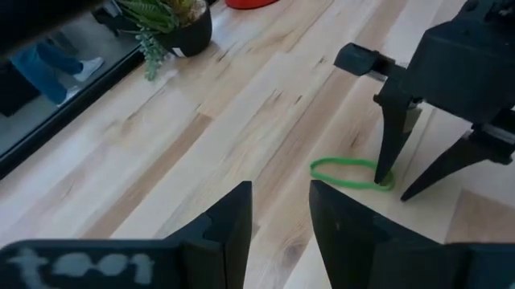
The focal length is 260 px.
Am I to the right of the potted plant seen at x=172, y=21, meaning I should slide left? Yes.
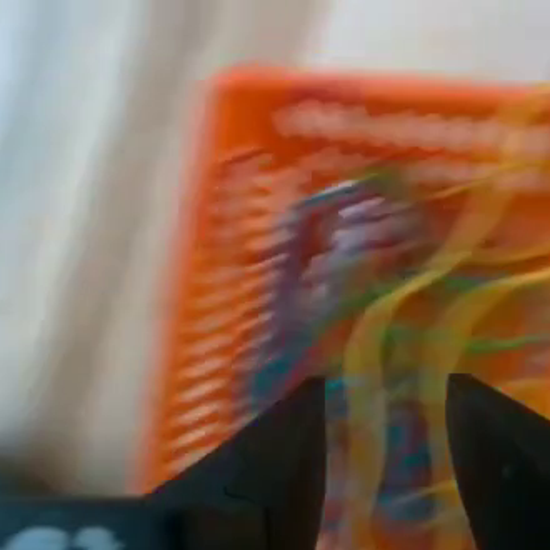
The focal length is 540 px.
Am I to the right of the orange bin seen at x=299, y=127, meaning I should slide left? Yes.
